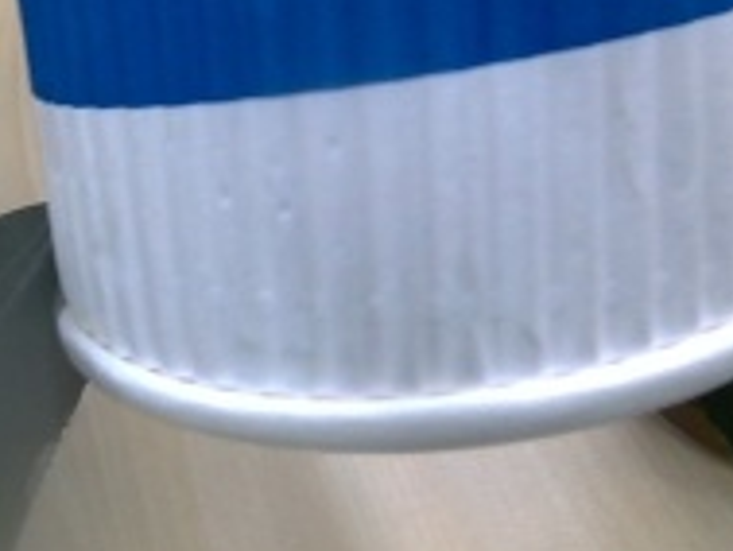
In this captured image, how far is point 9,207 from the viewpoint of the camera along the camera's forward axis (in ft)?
0.867

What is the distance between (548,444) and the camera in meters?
0.212

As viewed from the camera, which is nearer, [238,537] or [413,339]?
[413,339]

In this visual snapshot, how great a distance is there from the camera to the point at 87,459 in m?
0.212

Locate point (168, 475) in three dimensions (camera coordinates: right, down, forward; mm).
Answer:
(-49, 49, 209)

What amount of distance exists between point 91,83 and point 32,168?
0.769 ft

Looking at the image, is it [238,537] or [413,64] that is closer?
[413,64]

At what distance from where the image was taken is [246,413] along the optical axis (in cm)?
6.1

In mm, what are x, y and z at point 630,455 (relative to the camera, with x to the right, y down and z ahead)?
(62, 42, 210)

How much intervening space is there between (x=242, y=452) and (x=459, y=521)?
2.15 inches

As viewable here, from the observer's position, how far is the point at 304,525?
7.93 inches

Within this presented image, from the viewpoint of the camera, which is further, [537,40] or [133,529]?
[133,529]

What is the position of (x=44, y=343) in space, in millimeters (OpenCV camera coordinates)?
(-30, 6, 78)

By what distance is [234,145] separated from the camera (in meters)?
0.056

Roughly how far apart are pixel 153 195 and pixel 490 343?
0.026 metres

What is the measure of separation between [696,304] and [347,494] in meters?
0.155

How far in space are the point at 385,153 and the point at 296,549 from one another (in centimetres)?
16.1

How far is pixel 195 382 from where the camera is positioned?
64mm

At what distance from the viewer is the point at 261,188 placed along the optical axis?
5.7 cm

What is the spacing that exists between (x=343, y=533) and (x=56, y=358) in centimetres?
13.2

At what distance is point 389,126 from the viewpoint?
0.177 feet
